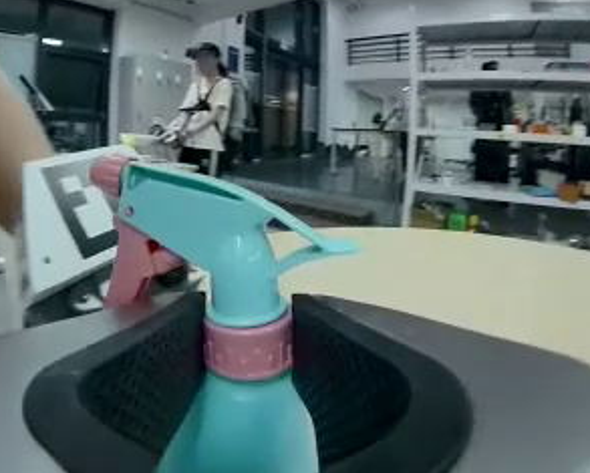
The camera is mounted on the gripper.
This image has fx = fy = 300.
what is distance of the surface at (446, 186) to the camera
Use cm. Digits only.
224.7
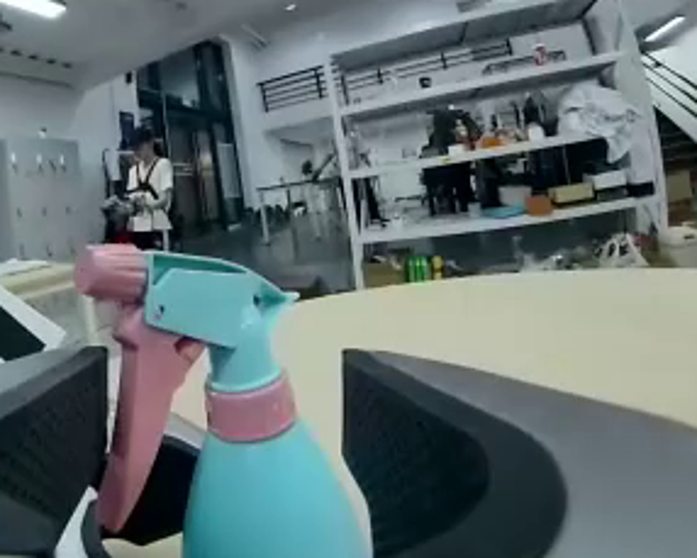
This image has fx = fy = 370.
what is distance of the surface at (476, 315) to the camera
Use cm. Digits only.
58.4
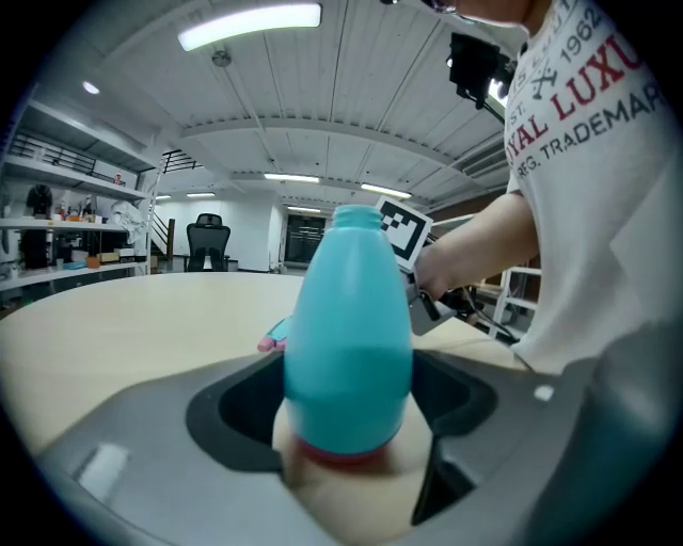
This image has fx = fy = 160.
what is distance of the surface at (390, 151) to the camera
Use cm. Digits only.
248.5
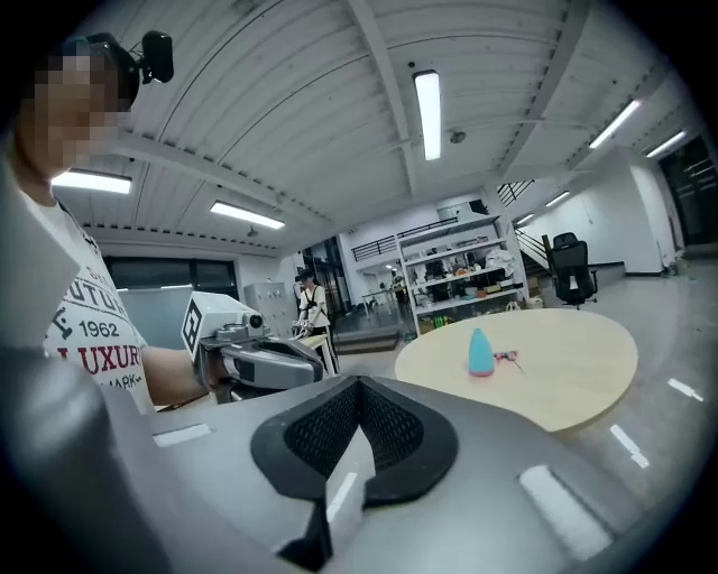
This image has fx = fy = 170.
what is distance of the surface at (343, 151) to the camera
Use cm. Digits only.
177.7
